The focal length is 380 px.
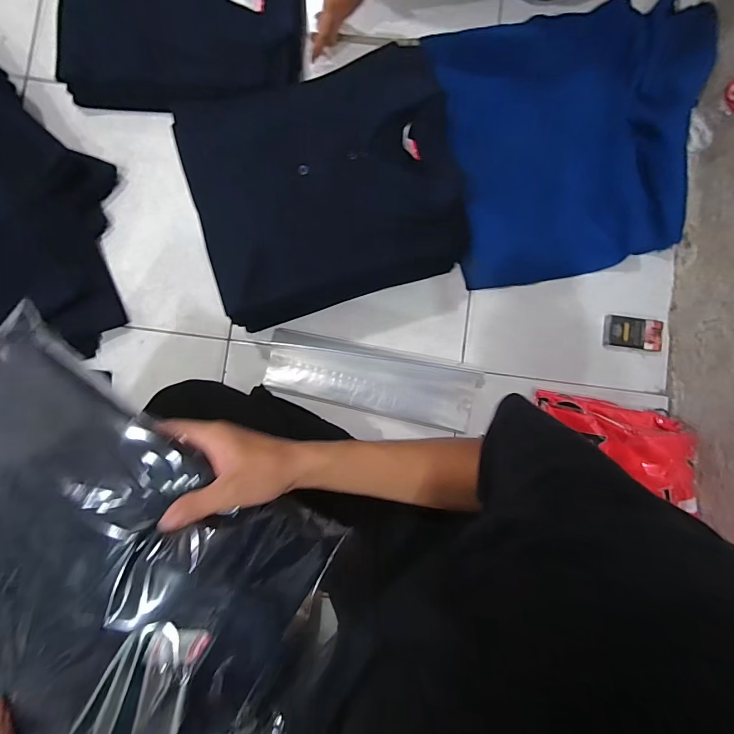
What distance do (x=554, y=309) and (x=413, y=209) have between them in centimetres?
31.3

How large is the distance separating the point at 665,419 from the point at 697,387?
0.089 metres

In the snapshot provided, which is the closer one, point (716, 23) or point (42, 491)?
point (42, 491)

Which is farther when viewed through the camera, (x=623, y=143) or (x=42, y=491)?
(x=623, y=143)

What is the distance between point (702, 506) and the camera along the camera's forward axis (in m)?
0.586

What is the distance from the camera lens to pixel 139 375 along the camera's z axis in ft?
2.052

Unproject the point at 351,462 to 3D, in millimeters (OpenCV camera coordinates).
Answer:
(-15, 92, 369)

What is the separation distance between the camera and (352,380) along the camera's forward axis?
2.109ft

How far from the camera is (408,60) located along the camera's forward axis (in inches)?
19.57

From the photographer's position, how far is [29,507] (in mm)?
379

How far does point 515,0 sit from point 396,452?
84.9 centimetres

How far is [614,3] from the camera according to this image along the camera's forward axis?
66.6cm

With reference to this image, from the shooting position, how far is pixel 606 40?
2.215 ft

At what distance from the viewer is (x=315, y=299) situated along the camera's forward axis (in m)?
0.612

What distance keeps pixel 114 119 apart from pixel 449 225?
1.919 feet

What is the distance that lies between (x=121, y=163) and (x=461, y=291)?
61.7 cm

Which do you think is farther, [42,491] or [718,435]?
[718,435]

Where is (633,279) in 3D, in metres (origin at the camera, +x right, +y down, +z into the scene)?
(0.471, -0.154, 0.673)

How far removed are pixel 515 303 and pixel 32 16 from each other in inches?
37.63

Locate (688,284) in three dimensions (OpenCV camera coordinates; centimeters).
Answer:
(56.0, -14.3, 66.4)

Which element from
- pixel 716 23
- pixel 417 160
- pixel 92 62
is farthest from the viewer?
pixel 716 23

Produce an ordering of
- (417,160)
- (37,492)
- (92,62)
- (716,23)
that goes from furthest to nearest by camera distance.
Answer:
(716,23)
(92,62)
(417,160)
(37,492)

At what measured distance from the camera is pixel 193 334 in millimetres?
640
